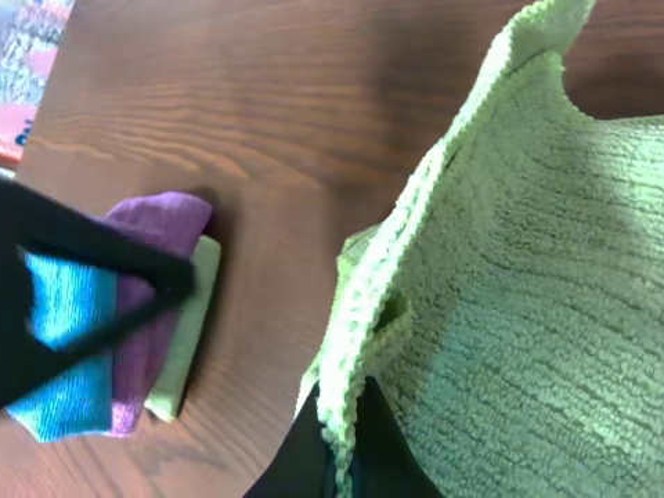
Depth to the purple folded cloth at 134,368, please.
It's 28.0 cm away.
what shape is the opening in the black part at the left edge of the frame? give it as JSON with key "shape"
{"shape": "roughly triangular"}
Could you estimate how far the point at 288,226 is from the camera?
Close to 29.1 cm.
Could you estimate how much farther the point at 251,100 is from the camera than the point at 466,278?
Around 20.1 cm, I think.
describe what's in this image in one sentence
A black gripper is pinching the edge of a cloth over a wooden surface, with a few folded cloths off to the left.
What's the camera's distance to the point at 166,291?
That's 17.5 cm.
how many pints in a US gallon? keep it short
8 pints
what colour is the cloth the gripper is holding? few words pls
Light green
